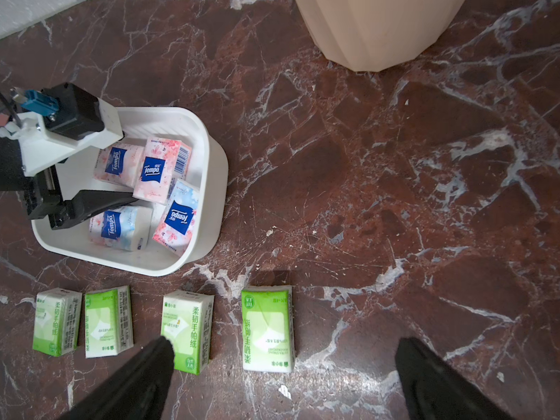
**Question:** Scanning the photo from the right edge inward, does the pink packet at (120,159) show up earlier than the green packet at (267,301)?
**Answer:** No.

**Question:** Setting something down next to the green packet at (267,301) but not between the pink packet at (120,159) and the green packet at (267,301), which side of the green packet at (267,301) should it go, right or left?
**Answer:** Right.

